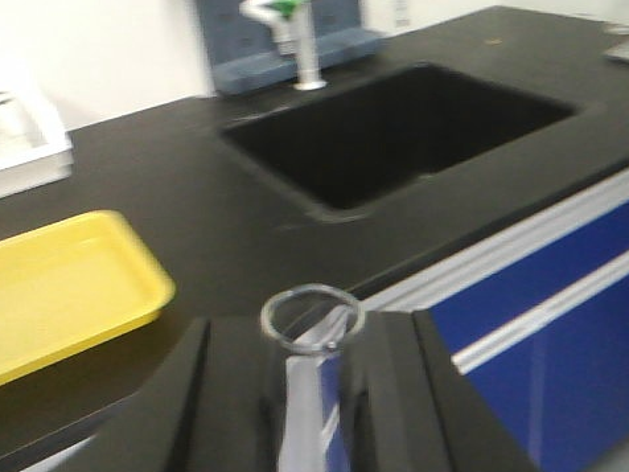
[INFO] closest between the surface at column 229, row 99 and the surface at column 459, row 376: surface at column 459, row 376
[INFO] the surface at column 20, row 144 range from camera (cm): 106.8
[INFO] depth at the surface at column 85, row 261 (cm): 82.5
